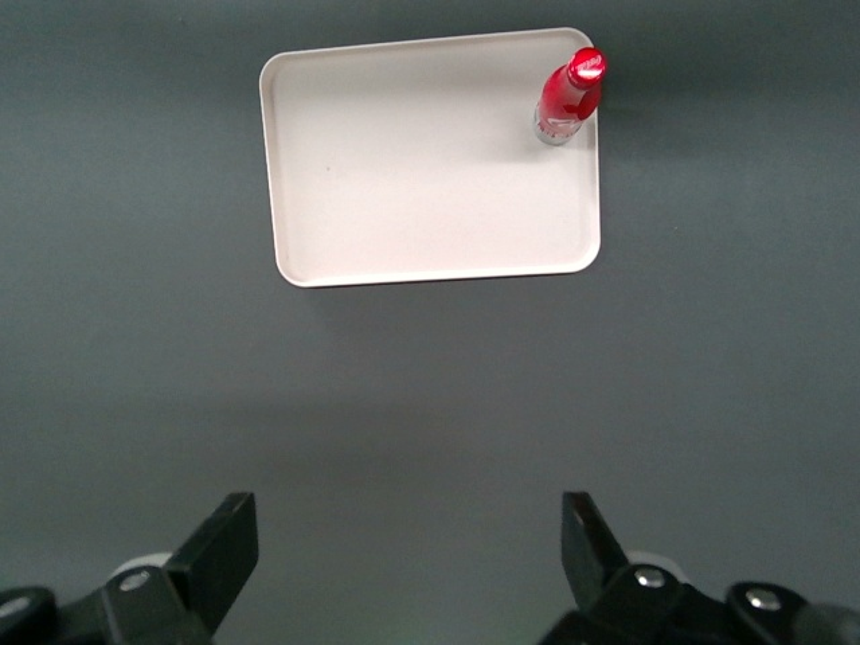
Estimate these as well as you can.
Would you say the tray is wider than 0.13 m?
yes
Give me a length estimate for the tray. (Unit: m) Round it.
0.38 m
From where this photo was taken, how far away is the bottle in m? Round it.
0.46 m
Depth to the tray, please. (Unit: m) Round it.
0.60 m
